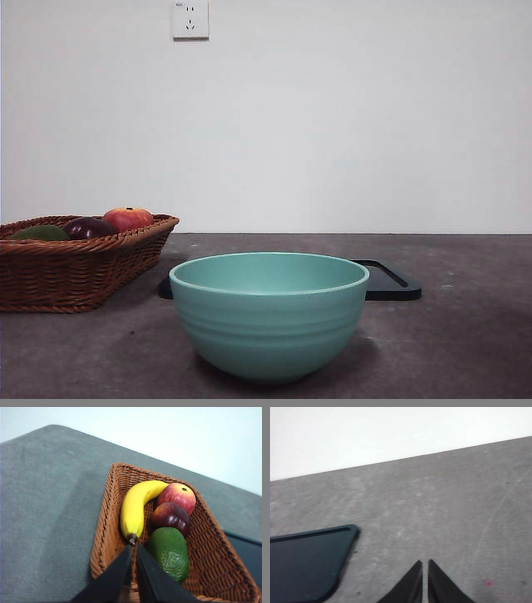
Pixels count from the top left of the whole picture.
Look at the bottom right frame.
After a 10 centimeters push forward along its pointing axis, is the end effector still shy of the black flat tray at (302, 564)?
Yes.
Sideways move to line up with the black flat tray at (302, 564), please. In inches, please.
Left 7.4 inches.
